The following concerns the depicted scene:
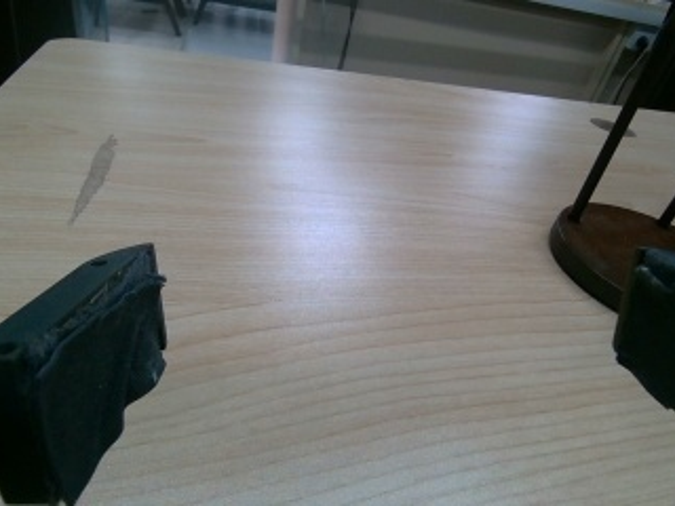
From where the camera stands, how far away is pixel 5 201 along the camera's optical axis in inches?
8.00

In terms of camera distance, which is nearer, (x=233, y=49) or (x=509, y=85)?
(x=509, y=85)

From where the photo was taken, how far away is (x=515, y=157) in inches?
14.18

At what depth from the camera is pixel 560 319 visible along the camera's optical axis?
204 millimetres

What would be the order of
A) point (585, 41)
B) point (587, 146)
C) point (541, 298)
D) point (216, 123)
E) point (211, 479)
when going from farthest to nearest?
point (585, 41) > point (587, 146) > point (216, 123) > point (541, 298) > point (211, 479)

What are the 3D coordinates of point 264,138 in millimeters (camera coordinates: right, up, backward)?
(-48, 76, -304)

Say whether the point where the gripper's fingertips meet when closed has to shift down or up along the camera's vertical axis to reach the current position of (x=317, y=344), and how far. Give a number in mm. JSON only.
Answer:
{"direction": "down", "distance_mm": 26}

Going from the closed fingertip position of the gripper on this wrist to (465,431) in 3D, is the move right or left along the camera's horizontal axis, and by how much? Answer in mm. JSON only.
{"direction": "right", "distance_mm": 31}

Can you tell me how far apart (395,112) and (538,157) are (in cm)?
12.4

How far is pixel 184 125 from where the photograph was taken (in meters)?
0.300

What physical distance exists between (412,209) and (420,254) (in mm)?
43

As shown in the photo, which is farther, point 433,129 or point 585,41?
point 585,41

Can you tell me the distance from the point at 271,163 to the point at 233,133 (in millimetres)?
44

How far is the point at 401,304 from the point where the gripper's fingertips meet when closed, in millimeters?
83

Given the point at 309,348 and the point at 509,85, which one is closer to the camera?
the point at 309,348

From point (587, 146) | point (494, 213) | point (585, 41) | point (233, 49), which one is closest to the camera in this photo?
point (494, 213)

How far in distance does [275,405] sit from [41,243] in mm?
121

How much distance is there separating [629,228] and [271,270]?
0.683 feet

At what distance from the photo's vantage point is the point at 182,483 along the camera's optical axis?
4.75 inches

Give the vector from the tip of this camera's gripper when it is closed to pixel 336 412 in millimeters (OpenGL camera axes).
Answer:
(-11, -43, -32)

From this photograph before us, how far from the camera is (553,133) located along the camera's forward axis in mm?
426

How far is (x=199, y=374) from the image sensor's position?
14.9 centimetres

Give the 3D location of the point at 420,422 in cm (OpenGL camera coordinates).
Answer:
(2.7, -5.5, -14.8)

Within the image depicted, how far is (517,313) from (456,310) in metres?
0.029

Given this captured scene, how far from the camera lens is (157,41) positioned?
2.631m

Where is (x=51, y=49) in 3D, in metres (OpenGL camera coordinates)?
(-0.234, 0.166, -0.373)

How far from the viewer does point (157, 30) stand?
2.791m
